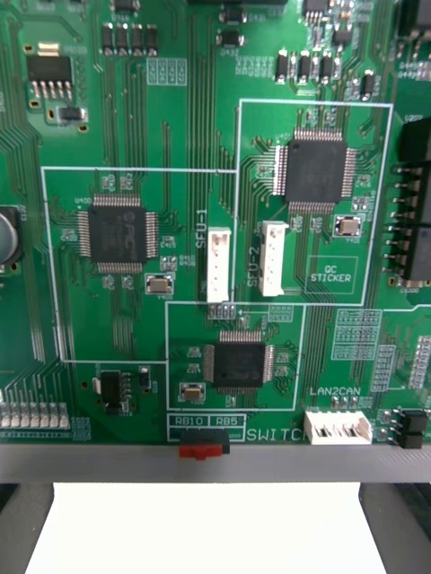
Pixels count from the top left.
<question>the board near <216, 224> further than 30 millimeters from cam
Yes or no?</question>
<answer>Yes</answer>
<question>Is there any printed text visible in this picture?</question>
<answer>Yes, there are white printed labels.</answer>
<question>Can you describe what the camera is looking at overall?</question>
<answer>The view shows a green printed circuit board with black square chips, white connectors and many small components, some in areas outlined in white. A grey strip runs along the board's lower edge, with a bright white area below it and dark shapes at both bottom corners.</answer>
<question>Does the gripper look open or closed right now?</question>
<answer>It looks open.</answer>
